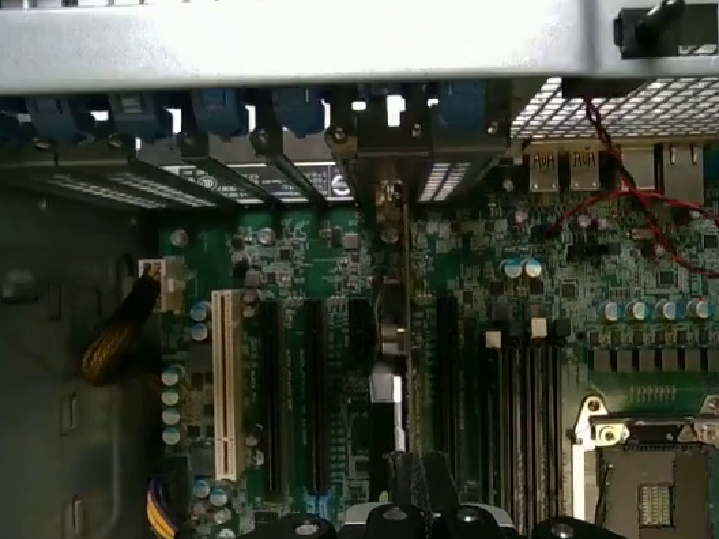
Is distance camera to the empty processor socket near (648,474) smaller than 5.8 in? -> no
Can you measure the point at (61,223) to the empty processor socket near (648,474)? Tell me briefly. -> Estimated: 10.7 in.
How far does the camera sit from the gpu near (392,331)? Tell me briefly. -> Approximately 7.6 in.
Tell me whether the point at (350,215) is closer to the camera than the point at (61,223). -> no
